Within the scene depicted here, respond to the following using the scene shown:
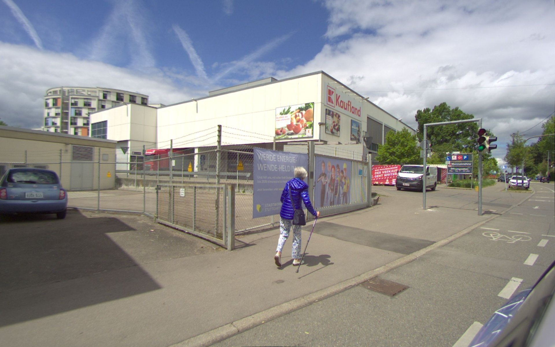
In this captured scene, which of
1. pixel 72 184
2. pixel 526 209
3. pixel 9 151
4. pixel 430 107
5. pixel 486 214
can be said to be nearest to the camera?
pixel 486 214

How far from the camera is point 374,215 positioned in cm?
1015

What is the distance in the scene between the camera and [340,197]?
35.0 ft

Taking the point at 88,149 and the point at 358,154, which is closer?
the point at 358,154

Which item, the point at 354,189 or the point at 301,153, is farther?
the point at 354,189

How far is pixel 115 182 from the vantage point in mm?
25315

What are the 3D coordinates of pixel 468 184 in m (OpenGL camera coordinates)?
(19.70, -1.37, -29.10)

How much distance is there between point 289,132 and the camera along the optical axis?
105 feet

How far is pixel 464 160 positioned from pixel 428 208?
20.2 m

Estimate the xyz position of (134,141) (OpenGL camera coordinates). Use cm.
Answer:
(-2259, 452, -4667)

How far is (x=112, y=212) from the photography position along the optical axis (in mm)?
11058

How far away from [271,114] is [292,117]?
10.4 feet

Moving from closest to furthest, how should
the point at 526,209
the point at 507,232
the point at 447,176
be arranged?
the point at 507,232 < the point at 526,209 < the point at 447,176

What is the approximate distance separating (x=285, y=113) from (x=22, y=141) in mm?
22943

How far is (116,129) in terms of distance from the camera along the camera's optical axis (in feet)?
159

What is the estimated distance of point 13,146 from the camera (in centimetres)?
1856

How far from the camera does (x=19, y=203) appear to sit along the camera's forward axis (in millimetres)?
7797

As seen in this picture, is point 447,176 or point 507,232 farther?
point 447,176

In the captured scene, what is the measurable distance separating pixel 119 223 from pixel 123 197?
35.1ft

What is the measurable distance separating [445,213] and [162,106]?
46.8 m

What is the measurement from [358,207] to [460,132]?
65.3 metres

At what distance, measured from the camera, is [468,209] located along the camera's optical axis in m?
12.0

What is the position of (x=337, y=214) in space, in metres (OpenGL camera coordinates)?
(2.27, -1.53, -10.21)
